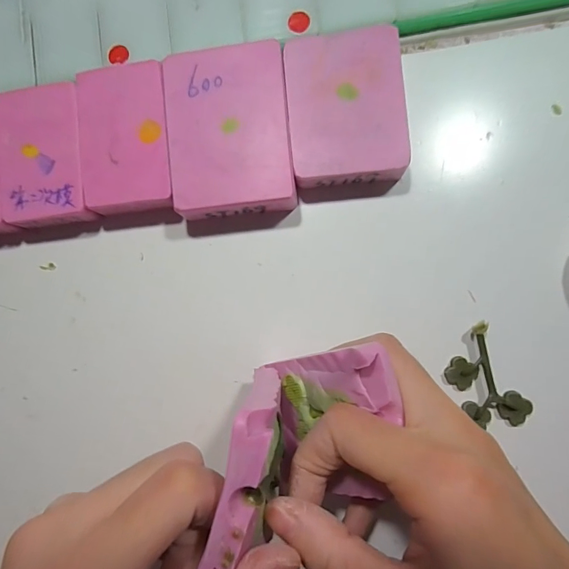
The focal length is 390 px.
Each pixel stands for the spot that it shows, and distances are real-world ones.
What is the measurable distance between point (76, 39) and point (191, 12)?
63mm

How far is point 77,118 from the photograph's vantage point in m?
0.188

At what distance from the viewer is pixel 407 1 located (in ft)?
0.616

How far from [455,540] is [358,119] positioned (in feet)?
0.527

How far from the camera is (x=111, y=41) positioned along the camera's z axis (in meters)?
0.203

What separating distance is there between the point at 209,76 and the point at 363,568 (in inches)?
7.99

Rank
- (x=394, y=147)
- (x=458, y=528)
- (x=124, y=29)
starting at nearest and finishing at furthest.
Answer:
(x=458, y=528), (x=394, y=147), (x=124, y=29)

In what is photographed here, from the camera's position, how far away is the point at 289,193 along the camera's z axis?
17.7cm

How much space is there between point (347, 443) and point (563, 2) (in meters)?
0.230

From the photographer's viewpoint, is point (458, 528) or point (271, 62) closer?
point (458, 528)

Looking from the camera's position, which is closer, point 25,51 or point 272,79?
point 272,79

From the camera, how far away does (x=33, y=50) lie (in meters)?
0.208

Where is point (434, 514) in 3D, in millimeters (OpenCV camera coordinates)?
(41, 63, 106)

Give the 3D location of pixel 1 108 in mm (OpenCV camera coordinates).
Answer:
(-142, -88, 194)

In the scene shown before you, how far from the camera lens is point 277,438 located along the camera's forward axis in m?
0.147

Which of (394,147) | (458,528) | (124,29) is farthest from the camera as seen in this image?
(124,29)

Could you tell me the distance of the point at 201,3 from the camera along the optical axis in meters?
0.200

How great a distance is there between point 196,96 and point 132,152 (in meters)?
0.041

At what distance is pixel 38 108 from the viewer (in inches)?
7.54

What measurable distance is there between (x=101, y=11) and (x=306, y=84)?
0.121 meters

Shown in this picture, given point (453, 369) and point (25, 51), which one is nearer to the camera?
point (453, 369)

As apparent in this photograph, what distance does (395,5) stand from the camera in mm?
189

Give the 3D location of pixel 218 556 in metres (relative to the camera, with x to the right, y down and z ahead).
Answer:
(-0.019, 0.079, 0.112)
